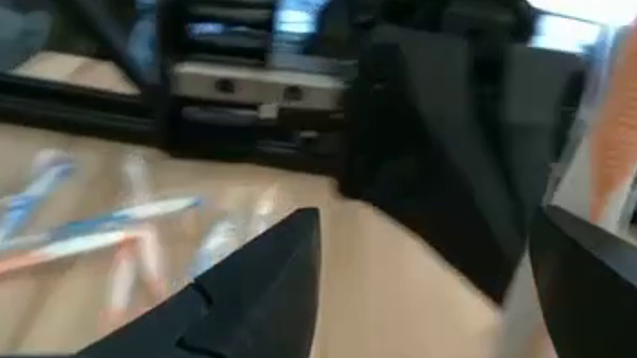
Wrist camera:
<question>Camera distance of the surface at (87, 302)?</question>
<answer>0.421 m</answer>
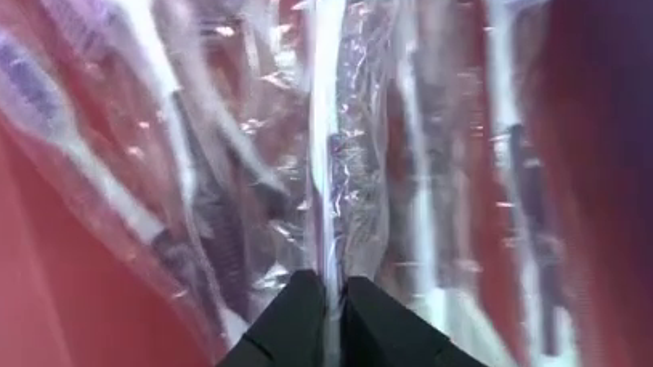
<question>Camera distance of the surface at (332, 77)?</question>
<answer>0.119 m</answer>
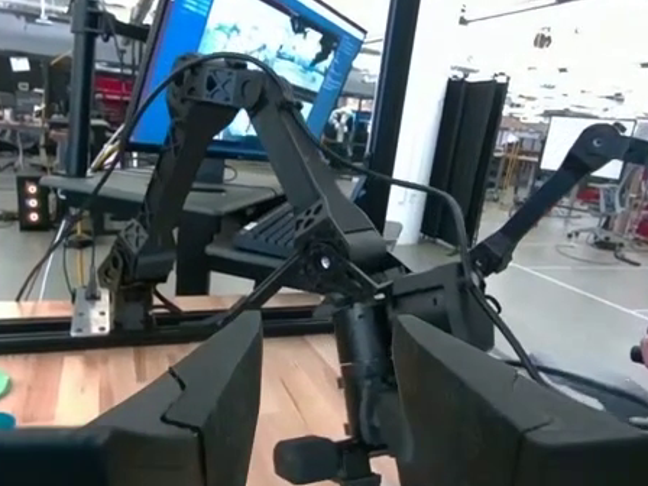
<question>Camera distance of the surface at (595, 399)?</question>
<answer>0.877 m</answer>
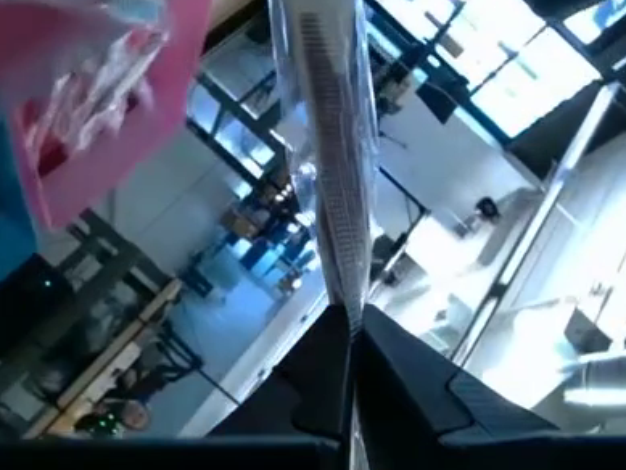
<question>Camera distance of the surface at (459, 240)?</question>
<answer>4.861 m</answer>
